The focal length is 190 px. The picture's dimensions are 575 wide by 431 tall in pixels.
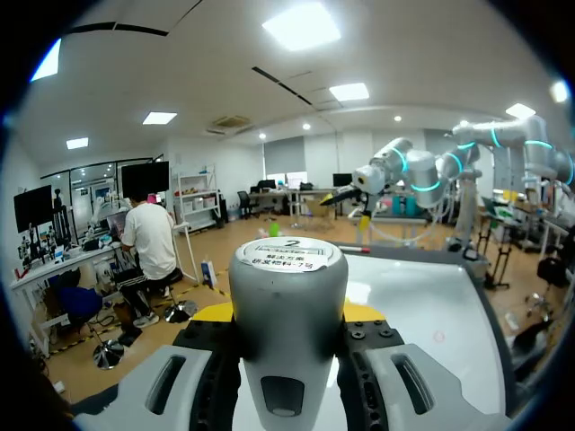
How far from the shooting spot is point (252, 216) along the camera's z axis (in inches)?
229.41

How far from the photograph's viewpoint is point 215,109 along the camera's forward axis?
9.691 ft

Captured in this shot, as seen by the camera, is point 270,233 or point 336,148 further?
point 336,148

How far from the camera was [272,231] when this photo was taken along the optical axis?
9.604 feet

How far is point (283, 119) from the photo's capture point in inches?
159.25

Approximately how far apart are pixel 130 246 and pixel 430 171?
1.807 metres

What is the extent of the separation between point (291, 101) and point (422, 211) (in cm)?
297.4

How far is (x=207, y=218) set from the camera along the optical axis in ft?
15.438

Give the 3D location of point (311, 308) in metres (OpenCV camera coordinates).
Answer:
(0.007, 0.031, 0.063)

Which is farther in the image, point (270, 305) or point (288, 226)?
point (288, 226)

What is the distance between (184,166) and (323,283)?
5.188 meters

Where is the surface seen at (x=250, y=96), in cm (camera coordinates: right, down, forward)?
(-72.4, -217.3, 270.8)

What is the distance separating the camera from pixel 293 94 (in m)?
2.771

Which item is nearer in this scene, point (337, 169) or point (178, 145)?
point (178, 145)

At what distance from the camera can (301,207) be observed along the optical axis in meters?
4.898

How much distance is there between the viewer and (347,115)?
3.691 metres

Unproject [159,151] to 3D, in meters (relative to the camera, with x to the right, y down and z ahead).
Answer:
(-3.678, -1.971, 4.067)

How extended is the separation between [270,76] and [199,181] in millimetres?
3411

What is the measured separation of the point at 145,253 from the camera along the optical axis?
3.556 ft

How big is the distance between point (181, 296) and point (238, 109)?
3.391 meters

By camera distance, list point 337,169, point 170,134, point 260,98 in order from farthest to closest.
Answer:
point 337,169
point 170,134
point 260,98

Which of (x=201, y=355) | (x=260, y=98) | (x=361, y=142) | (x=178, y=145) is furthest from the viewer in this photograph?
(x=361, y=142)

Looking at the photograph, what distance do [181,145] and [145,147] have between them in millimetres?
1336
